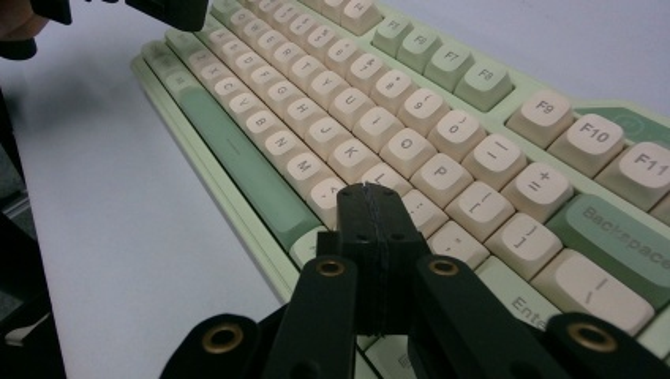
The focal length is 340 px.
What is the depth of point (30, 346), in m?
0.26
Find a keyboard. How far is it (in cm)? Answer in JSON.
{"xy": [319, 95], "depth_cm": 17.3}
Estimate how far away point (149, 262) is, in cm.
17.1
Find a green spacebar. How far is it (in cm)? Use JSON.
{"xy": [289, 218], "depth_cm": 13.9}
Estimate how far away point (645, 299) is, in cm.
10.1
